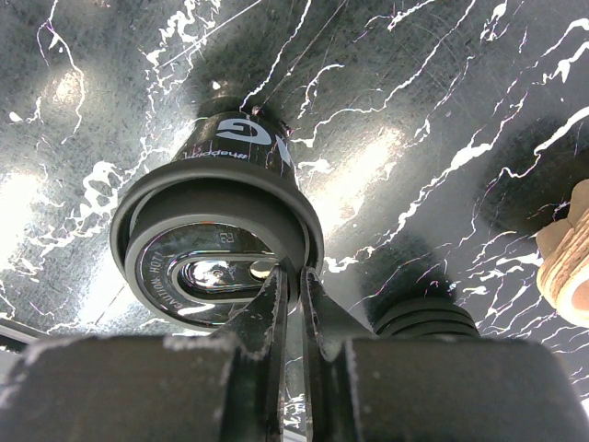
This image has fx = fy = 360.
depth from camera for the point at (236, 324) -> 3.4 in
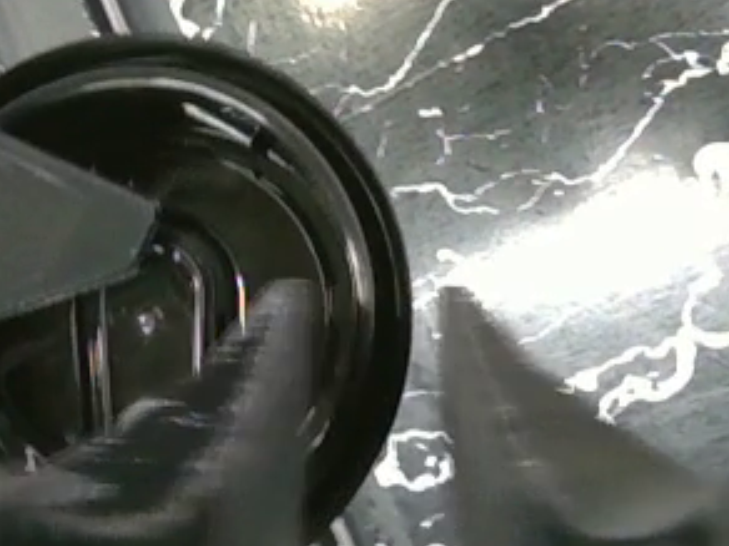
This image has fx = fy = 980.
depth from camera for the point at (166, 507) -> 2.8 in
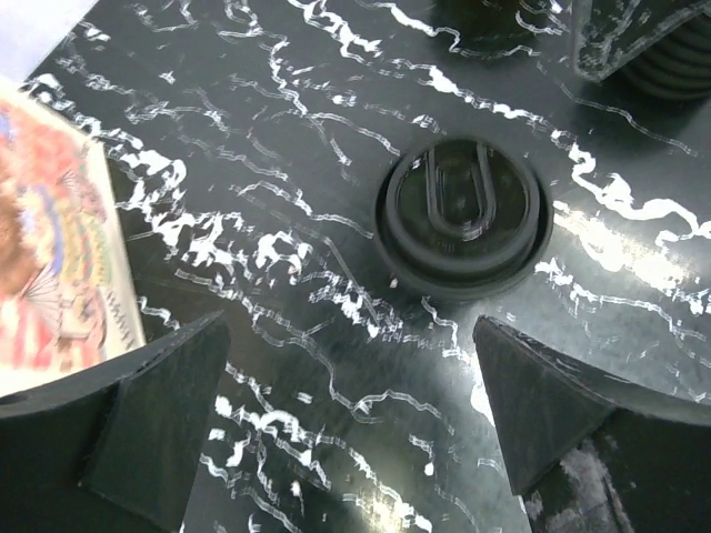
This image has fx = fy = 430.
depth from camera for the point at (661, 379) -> 10.7 in
